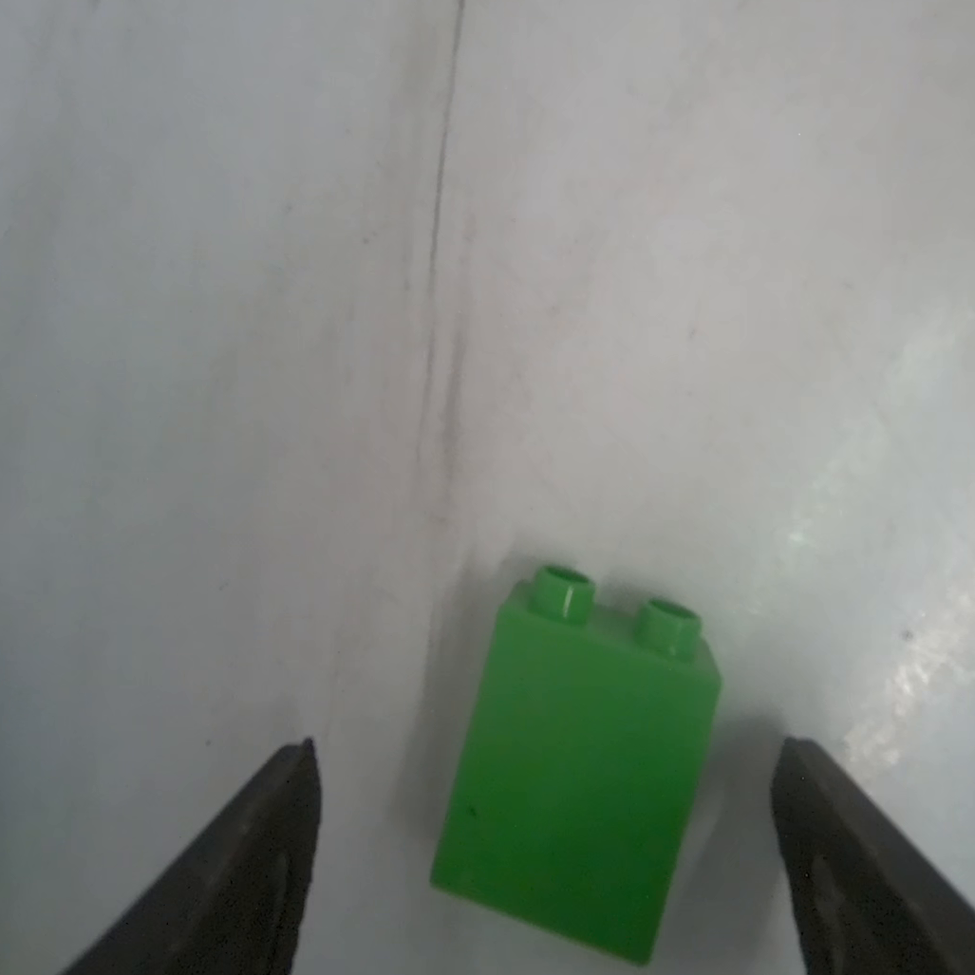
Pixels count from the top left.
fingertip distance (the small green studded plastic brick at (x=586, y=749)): 14 mm.
